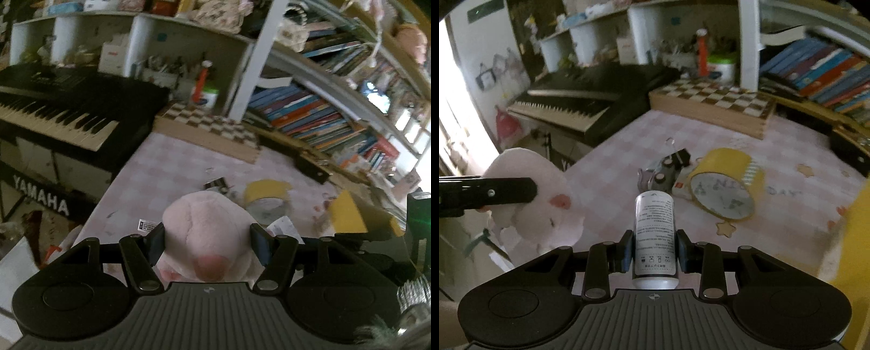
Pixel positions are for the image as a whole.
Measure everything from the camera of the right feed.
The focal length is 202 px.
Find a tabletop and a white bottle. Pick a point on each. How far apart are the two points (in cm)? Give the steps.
Tabletop: pixel (614, 161), depth ≈ 36.1 cm
White bottle: pixel (655, 231), depth ≈ 12.1 cm
Gap in the image plane ≈ 10.4 cm
Depth gap = 36.1 - 12.1 = 24.0 cm
Total distance = √(gap in the image plane² + depth gap²) = √(10.4² + 24.0²) = 26.2 cm
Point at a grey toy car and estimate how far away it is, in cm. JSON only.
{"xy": [658, 174], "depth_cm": 26.0}
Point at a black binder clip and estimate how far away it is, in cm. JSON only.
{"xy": [679, 157], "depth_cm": 30.3}
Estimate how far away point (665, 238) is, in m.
0.120
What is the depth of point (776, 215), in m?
0.240
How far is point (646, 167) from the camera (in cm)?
33.9
